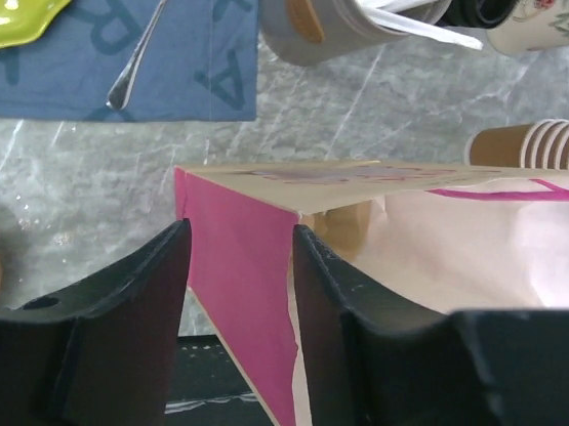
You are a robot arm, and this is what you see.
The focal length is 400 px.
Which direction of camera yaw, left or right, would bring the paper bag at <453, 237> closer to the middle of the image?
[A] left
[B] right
B

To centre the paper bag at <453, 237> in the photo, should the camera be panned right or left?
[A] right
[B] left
A

